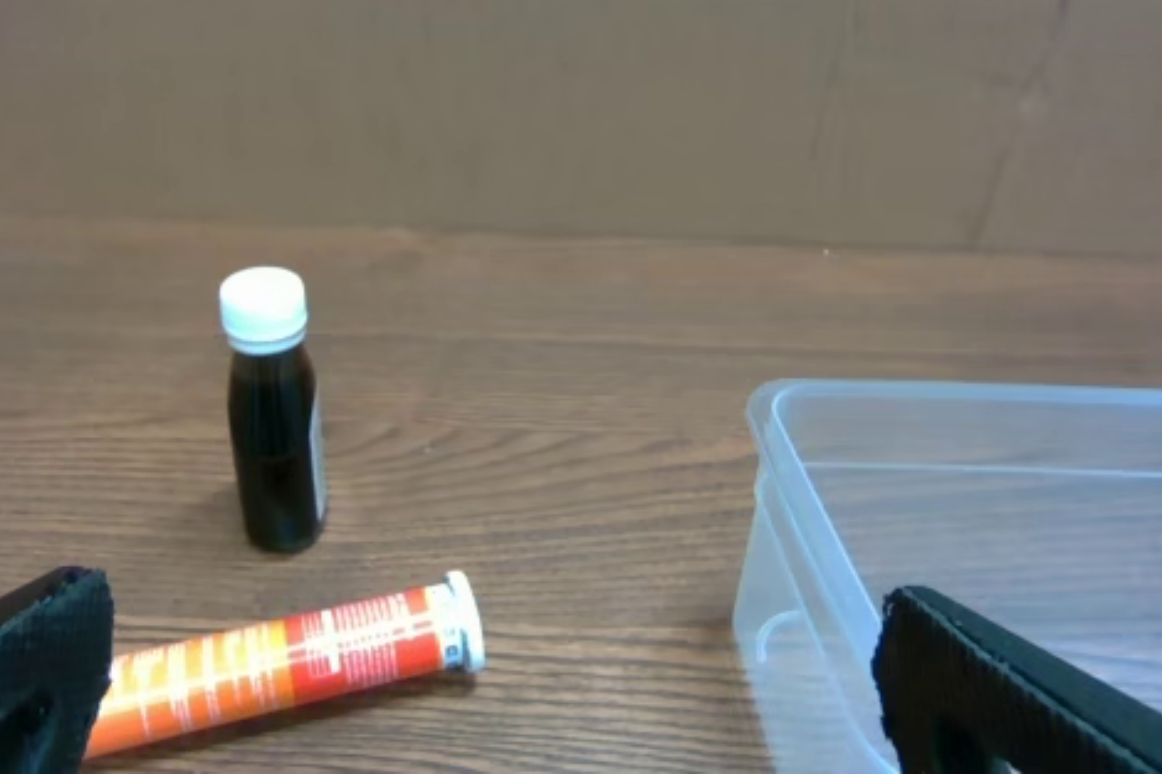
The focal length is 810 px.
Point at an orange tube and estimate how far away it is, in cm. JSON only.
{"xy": [201, 683], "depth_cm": 24.6}
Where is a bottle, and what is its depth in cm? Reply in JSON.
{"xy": [273, 394], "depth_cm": 29.0}
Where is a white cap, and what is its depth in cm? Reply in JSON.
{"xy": [260, 290], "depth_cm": 28.5}
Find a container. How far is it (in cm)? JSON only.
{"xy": [1074, 503], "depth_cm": 29.4}
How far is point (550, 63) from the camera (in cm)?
55.7
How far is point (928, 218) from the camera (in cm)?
61.4
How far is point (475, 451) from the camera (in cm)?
38.9
